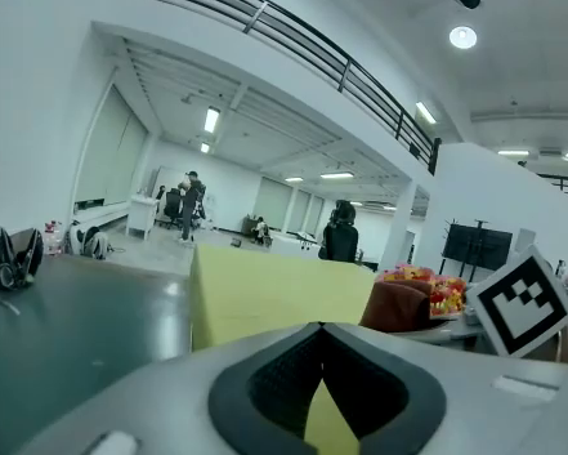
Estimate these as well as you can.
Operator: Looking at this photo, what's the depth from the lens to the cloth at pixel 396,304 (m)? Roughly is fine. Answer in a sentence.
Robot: The cloth at pixel 396,304 appears at a camera distance of 0.17 metres.
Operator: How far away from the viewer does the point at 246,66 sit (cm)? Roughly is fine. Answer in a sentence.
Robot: The distance from the camera to the point at 246,66 is 177 centimetres.
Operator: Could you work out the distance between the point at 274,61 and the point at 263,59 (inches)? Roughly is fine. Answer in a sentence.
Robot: As the crow flies, the point at 274,61 to the point at 263,59 is 5 inches.
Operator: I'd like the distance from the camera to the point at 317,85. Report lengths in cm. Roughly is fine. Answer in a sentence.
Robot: From the lens, the point at 317,85 is about 208 centimetres away.
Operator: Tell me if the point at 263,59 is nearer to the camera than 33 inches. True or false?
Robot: false
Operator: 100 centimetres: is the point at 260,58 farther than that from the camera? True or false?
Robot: true
